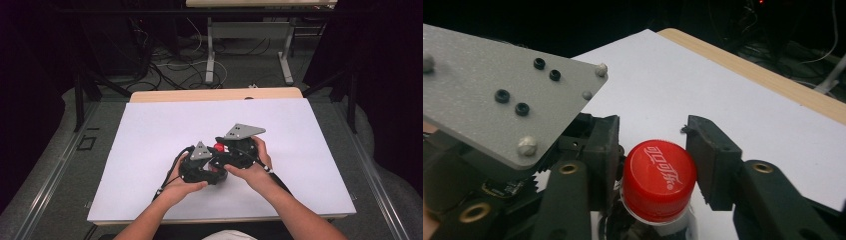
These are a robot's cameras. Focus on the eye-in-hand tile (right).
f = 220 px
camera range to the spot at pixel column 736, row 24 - 69.4 in
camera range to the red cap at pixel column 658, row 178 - 3.2 in
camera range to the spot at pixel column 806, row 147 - 12.3 in
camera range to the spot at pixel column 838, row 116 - 14.9 in
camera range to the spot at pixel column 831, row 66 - 61.3 in
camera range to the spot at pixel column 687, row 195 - 3.1 in
